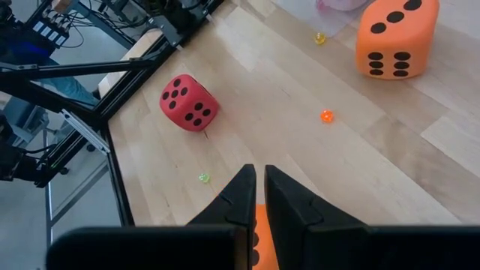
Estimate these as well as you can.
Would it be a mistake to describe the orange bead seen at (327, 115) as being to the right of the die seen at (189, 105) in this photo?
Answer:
No.
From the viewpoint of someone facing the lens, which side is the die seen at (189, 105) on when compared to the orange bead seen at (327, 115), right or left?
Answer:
Right.
